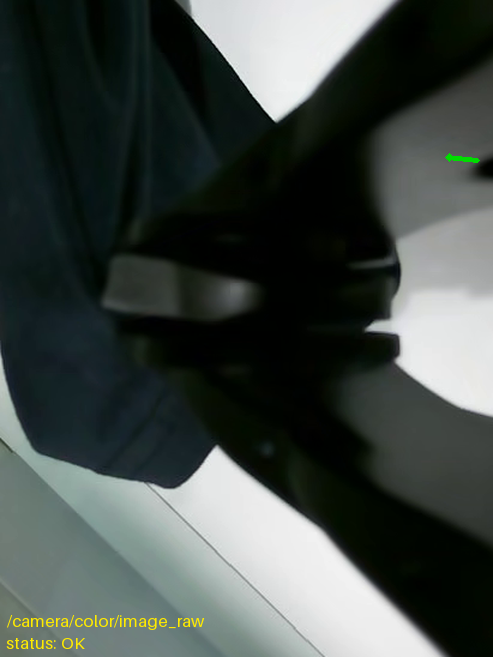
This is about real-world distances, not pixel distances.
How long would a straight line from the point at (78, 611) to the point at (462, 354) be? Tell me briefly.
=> roughly 0.304m
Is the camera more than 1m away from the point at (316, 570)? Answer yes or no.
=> no
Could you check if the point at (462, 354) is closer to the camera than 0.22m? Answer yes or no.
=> no
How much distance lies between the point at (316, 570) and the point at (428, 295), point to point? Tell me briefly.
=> ~0.219m
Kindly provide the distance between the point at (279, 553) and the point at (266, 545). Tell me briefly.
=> Around 0.012m.
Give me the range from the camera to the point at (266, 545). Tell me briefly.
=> Close to 0.482m.
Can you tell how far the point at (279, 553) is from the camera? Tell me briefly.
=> Maybe 0.484m.
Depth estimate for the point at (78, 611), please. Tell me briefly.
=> I'd estimate 0.431m.
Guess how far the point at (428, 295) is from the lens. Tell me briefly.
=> About 0.421m from the camera.
